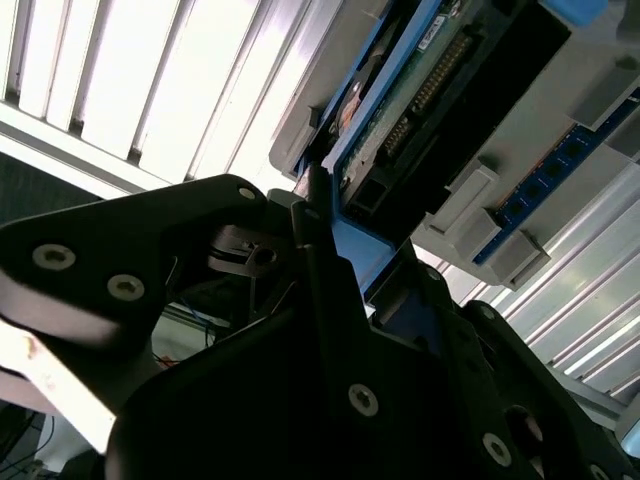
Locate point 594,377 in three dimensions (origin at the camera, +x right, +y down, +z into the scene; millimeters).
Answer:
(263, 133, 373)

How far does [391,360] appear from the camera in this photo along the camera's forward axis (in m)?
0.079

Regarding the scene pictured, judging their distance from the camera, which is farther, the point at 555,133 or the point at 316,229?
the point at 555,133

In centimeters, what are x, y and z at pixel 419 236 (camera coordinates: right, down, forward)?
(7.2, -0.1, 28.4)

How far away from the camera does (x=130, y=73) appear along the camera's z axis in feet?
0.788

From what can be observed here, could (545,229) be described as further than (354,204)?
Yes

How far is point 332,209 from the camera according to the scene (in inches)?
4.67

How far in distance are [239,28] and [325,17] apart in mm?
50

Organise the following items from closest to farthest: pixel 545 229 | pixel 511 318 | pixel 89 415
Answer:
pixel 89 415, pixel 545 229, pixel 511 318

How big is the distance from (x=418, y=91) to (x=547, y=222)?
227mm

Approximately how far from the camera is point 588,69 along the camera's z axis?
0.731 ft

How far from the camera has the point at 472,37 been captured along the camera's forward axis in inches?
3.50

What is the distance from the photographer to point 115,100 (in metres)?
0.249

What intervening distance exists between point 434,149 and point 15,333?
0.096 meters

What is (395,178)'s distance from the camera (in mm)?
108

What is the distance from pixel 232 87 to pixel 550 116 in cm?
19.4

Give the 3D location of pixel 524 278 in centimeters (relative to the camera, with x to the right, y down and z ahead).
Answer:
(14.6, 2.9, 27.9)

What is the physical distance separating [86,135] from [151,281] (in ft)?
0.789

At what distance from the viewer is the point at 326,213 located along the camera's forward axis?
0.116 meters

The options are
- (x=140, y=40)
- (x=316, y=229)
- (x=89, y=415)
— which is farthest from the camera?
(x=140, y=40)

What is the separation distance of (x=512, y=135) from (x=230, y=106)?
17.7 centimetres

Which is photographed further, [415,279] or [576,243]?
[576,243]

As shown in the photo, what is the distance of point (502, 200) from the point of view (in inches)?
10.48
